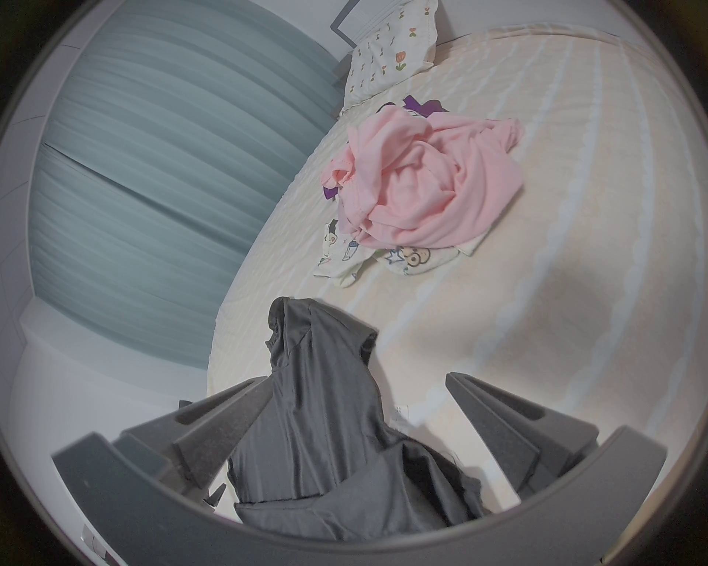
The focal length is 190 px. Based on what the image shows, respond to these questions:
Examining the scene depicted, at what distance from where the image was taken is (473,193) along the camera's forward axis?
5.43 inches

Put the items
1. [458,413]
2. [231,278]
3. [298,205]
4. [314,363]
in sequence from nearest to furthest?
1. [458,413]
2. [314,363]
3. [298,205]
4. [231,278]

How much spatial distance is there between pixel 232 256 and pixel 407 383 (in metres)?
1.64

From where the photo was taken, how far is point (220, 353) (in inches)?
30.31

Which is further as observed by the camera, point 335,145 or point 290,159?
point 290,159

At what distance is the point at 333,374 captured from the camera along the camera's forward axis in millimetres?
227

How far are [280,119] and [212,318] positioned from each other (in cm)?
183.3

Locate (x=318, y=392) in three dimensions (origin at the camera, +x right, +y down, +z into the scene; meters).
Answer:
(-0.047, 0.147, 0.233)

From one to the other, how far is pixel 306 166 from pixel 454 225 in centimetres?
100.4

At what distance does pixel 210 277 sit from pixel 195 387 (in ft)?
4.77

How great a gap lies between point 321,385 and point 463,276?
0.685 feet

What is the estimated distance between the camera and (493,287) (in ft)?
0.47

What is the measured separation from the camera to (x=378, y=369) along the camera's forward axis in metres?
0.19

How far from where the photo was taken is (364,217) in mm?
185

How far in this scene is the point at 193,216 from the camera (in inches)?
43.09

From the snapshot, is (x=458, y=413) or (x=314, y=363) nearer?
(x=458, y=413)

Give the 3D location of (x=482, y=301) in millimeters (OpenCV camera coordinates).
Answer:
(112, 16, 147)

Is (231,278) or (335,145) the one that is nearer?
(335,145)

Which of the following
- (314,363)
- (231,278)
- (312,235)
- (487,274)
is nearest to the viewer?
(487,274)

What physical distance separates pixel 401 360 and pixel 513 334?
0.10m

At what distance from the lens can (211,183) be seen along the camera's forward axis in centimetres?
104.4

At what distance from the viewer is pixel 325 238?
33.2 cm

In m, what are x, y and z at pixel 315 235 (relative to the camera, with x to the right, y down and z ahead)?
(-0.087, -0.111, 0.429)
